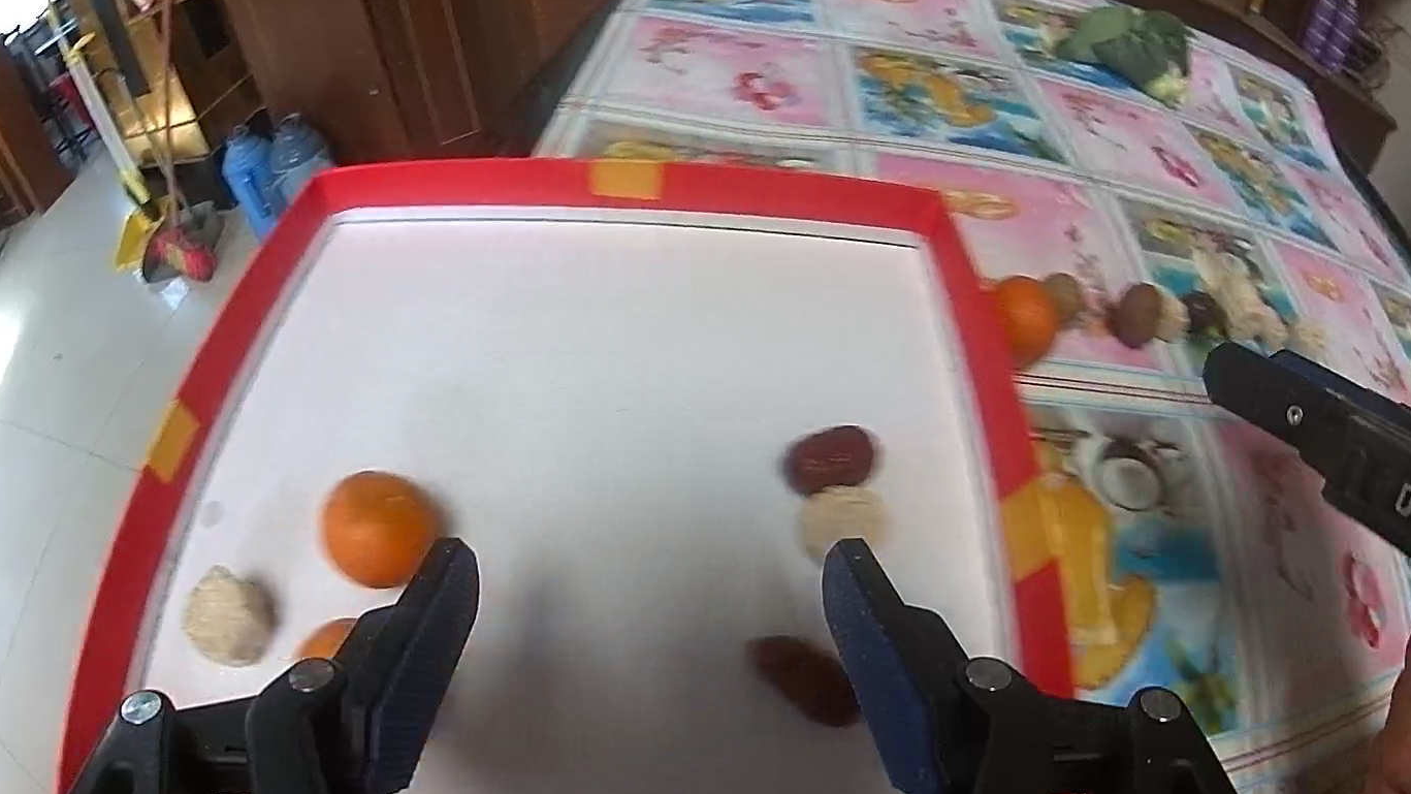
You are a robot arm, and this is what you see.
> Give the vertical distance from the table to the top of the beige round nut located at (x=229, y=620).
Its top is 3.5 centimetres up.
